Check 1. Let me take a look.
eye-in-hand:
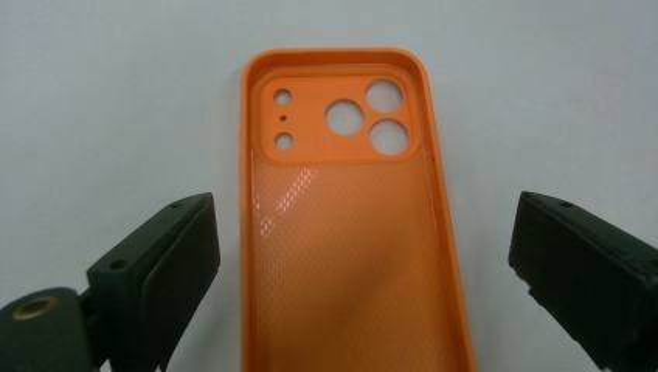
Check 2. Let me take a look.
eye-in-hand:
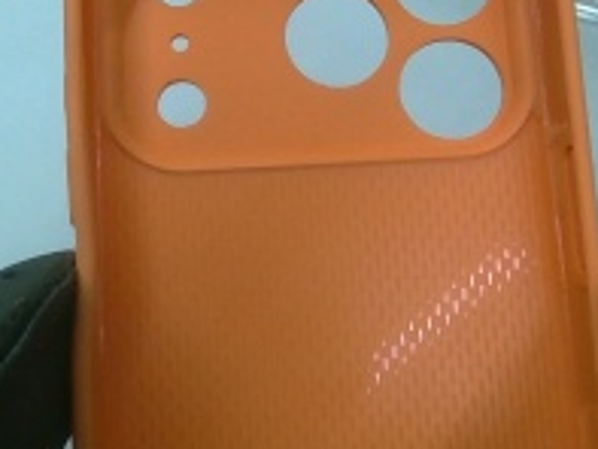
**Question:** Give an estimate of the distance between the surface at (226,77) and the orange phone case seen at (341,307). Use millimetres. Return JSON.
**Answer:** {"value_mm": 37}

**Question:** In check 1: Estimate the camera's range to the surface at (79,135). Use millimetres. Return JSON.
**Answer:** {"value_mm": 132}

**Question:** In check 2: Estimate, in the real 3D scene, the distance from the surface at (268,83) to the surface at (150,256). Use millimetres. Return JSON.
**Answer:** {"value_mm": 30}

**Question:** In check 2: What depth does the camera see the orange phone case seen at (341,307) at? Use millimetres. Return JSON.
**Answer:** {"value_mm": 90}

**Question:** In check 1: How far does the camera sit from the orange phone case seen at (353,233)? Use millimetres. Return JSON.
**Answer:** {"value_mm": 128}

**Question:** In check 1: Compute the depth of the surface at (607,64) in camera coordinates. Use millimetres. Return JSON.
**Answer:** {"value_mm": 165}

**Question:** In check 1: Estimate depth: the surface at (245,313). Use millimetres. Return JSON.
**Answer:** {"value_mm": 115}

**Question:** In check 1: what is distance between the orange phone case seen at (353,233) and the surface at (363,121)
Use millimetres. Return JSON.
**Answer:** {"value_mm": 48}

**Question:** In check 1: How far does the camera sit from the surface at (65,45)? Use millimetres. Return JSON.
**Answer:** {"value_mm": 142}

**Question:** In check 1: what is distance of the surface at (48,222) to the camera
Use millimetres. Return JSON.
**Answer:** {"value_mm": 122}

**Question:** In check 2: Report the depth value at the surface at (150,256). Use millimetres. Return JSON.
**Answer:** {"value_mm": 90}

